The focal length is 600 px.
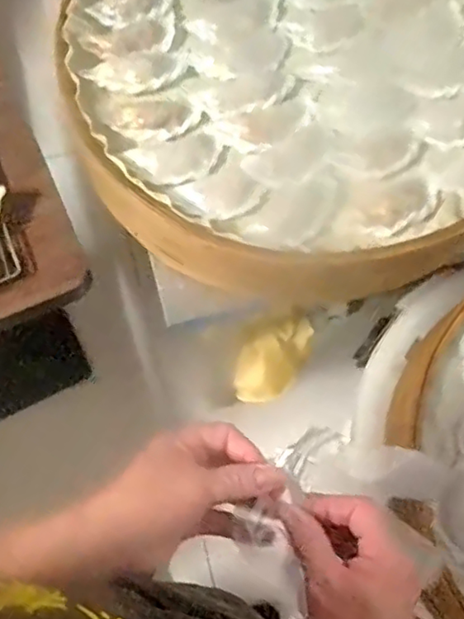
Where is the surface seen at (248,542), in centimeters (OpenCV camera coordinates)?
(1.2, 16.5, 41.6)

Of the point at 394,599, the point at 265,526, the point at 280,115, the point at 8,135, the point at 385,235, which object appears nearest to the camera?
the point at 394,599

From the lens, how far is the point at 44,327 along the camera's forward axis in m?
1.356

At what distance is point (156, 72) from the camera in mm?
613

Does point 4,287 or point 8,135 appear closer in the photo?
point 4,287

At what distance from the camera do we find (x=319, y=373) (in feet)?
4.101

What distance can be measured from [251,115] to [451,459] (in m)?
0.405

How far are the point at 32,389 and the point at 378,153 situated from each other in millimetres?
1026

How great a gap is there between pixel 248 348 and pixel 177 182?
1.081 feet

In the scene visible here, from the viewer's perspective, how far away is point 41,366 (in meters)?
1.352

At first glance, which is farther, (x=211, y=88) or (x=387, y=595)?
(x=211, y=88)

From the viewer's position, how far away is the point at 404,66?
0.634 metres

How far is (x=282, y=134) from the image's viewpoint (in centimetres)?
60.7

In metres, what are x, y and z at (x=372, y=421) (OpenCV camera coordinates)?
(0.176, 0.142, 0.759)

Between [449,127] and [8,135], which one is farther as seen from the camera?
[8,135]

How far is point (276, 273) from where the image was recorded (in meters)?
0.605

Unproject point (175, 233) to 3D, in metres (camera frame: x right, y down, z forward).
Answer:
(-0.058, -0.075, 0.616)

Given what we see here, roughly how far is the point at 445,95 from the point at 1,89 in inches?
20.19

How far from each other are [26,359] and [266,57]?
94.6cm

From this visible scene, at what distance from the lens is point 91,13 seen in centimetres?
62.9

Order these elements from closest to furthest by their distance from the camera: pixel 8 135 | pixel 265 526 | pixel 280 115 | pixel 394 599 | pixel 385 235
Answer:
pixel 394 599 → pixel 265 526 → pixel 385 235 → pixel 280 115 → pixel 8 135

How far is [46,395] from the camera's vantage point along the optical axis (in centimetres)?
135.7

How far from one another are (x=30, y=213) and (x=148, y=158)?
0.580 feet
